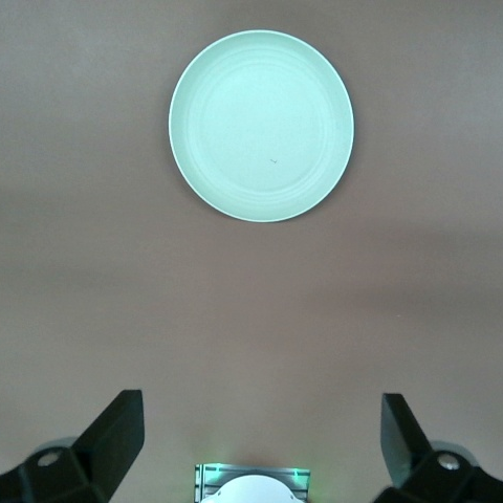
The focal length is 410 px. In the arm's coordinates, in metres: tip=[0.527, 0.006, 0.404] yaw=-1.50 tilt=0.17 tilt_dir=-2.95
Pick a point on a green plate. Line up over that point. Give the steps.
Green plate: pixel (261, 112)
Spot straight below the gripper: (275, 216)
Offset right in the image ≈ -0.016 m
Offset up in the image ≈ 0.130 m
Image right, in the arm's axes = (cos(yaw), sin(yaw)) = (cos(-1.50), sin(-1.50)) = (0.071, -0.997)
Image up, in the arm's axes = (-sin(yaw), cos(yaw)) = (0.997, 0.071)
Move = offset right · image right + offset up · image up = -0.016 · (0.071, -0.997) + 0.130 · (0.997, 0.071) = (0.128, 0.025) m
Goal = tip + move = (0.527, 0.006) + (0.128, 0.025) = (0.655, 0.031) m
Length of the move = √(0.128² + 0.025²) = 0.130 m
Lined up before the move (within 0.02 m)? 0.130 ≥ 0.02, so no
